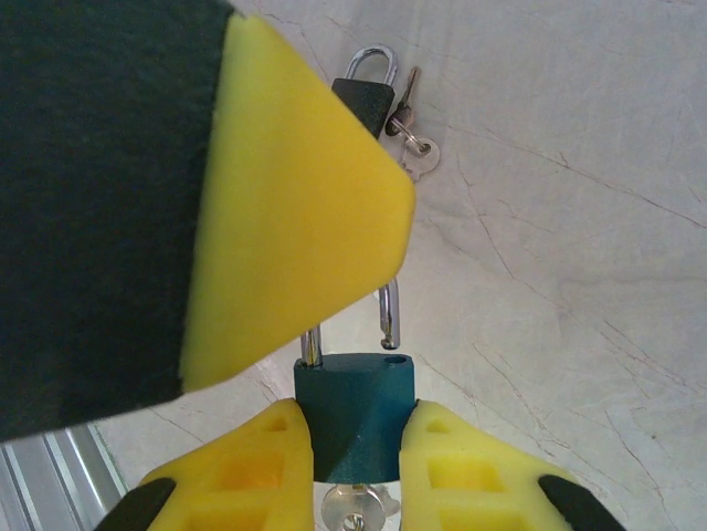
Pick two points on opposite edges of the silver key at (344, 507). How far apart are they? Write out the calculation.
Real size ~ 1.3 cm
Edges: (322, 507), (384, 507)
Size in the image = 384 - 322 = 62 px
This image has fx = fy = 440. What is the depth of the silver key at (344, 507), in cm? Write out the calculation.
Depth = focal length * real size / size in the image = 440 * 1.3 / 62 = 9.2 cm
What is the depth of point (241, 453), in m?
0.070
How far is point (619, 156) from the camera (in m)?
0.171
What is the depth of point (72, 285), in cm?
3.7
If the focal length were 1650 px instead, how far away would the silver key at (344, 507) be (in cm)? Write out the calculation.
Depth = focal length * real size / size in the image = 1650 * 1.3 / 62 = 34.6 cm
